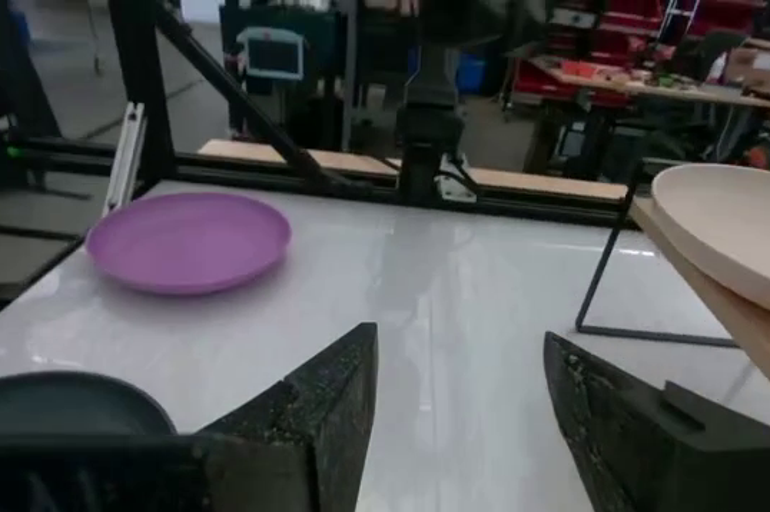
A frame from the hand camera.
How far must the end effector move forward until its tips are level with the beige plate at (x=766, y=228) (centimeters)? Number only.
23.0
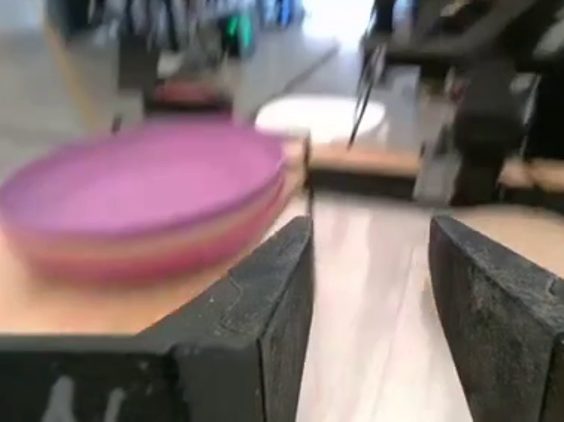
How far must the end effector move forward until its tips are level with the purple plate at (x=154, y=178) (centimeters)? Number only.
25.7
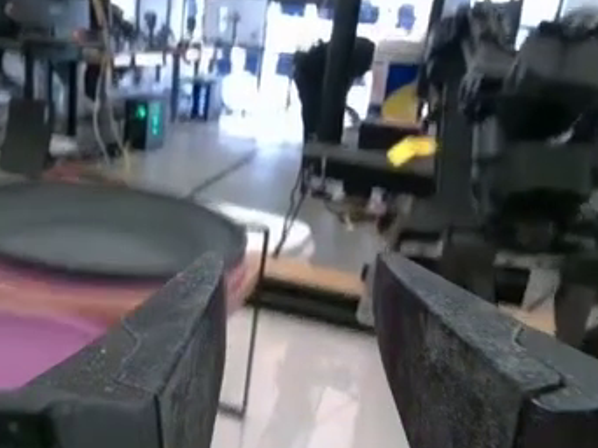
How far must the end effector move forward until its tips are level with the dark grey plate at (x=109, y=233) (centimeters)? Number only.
28.5
